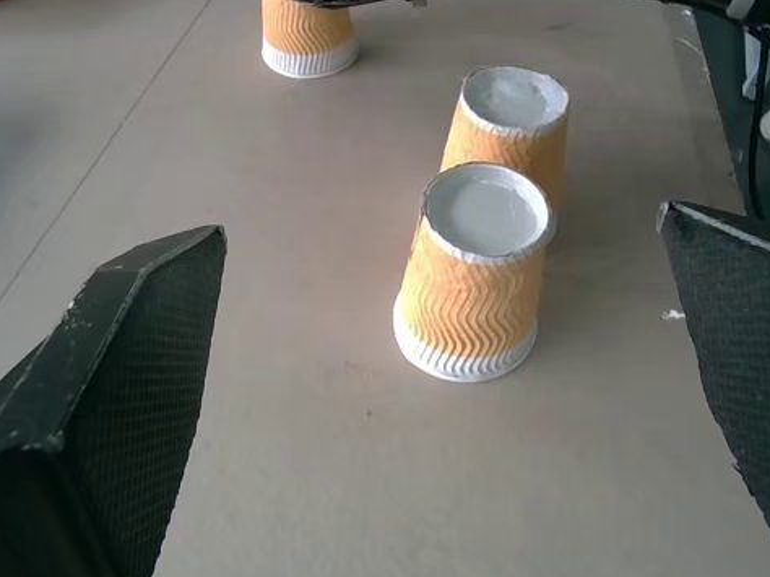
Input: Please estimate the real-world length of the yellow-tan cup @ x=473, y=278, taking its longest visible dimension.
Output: Somewhere around 10.0 centimetres.
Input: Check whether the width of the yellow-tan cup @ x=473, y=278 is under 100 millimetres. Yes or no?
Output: yes
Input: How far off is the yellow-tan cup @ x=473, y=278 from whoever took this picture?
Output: About 25.8 centimetres from the camera.
